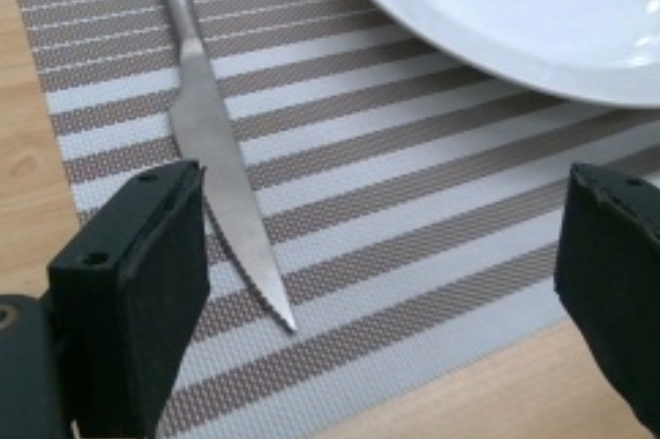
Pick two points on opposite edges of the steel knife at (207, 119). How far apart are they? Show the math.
True size ≈ 2.1 cm
Edges: (174, 131), (228, 113)
Apparent size = √((228 - 174)² + (131 - 113)²) = 57 px
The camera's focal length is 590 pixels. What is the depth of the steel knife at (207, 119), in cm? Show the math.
Distance from the camera = focal length × true size / apparent size = 590 × 2.1 / 57 = 21.7 cm
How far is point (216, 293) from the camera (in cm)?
18.2
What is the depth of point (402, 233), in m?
0.204
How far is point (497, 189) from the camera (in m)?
0.221
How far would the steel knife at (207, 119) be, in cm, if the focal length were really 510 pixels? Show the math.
Distance from the camera = focal length × true size / apparent size = 510 × 2.1 / 57 = 18.8 cm
